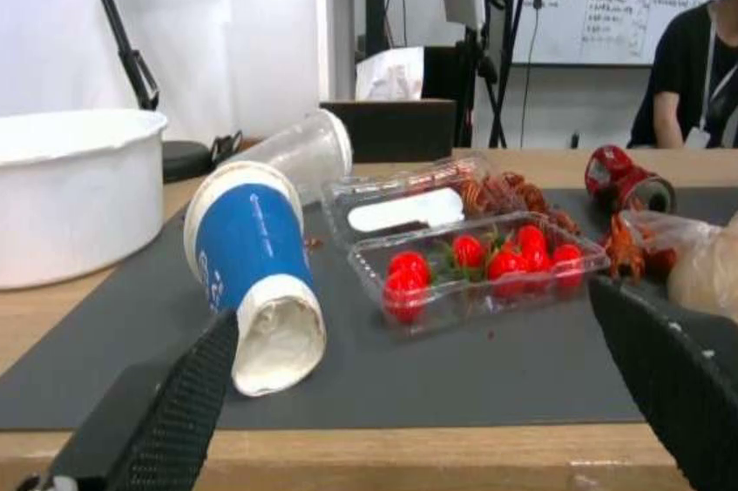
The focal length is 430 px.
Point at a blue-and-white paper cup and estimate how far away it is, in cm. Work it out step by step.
Location: (243, 223)
Opposite edges: (205, 287), (308, 266)
Span in the image = sqrt((308 - 205)**2 + (287 - 266)**2) = 105 px
Actual span ~ 6.8 cm
Distance from the camera = focal length * actual span / span in the image = 430 * 6.8 / 105 = 27.8 cm
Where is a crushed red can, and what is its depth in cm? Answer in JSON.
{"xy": [620, 185], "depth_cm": 46.4}
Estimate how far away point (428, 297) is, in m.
0.296
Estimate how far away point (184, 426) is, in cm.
9.0
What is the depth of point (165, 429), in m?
0.082
